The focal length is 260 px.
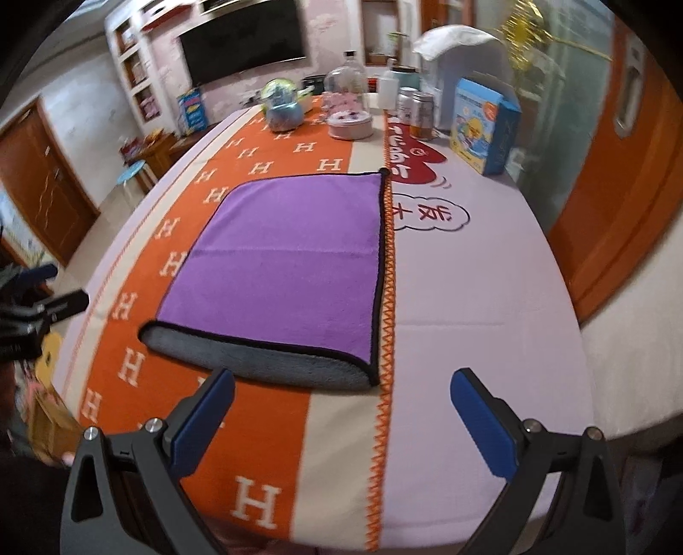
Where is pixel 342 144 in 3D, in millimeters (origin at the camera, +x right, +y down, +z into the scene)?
(-1, -327, 508)

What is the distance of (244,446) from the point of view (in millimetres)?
208

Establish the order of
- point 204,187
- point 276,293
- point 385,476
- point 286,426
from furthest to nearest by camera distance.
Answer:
point 204,187, point 276,293, point 286,426, point 385,476

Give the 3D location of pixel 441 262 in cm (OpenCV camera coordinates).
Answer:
(12.3, -3.9, 31.0)

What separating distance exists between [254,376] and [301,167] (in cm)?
39.4

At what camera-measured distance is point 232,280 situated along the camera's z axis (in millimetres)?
314

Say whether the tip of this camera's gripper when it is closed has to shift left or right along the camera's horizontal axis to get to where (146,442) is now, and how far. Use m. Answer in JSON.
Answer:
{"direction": "left", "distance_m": 0.063}

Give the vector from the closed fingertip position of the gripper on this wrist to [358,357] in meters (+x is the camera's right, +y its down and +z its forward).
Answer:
(0.013, 0.020, 0.095)

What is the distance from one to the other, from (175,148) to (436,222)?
8.410 ft

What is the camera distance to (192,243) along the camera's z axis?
1.225ft

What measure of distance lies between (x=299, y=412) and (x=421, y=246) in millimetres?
247

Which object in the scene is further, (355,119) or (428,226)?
(355,119)

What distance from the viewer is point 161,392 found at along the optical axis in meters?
0.240

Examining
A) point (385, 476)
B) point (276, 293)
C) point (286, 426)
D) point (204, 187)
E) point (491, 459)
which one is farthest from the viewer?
point (204, 187)

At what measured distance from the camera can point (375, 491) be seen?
17.9cm

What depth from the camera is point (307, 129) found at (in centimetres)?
58.3

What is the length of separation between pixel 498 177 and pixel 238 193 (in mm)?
503

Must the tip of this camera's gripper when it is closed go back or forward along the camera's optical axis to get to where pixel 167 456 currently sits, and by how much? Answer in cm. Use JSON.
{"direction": "back", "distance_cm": 7.4}

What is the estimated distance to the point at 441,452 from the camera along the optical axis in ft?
0.632

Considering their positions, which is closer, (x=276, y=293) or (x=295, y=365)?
(x=295, y=365)

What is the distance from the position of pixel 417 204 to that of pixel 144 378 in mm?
460

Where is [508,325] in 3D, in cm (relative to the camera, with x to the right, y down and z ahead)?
(18.9, 3.7, 25.4)

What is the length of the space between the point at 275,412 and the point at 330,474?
80 mm

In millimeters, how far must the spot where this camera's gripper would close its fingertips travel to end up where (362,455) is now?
129

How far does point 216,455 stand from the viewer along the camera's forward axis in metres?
0.201

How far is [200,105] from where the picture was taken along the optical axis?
1722mm

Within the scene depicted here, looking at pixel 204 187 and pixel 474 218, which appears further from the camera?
pixel 204 187
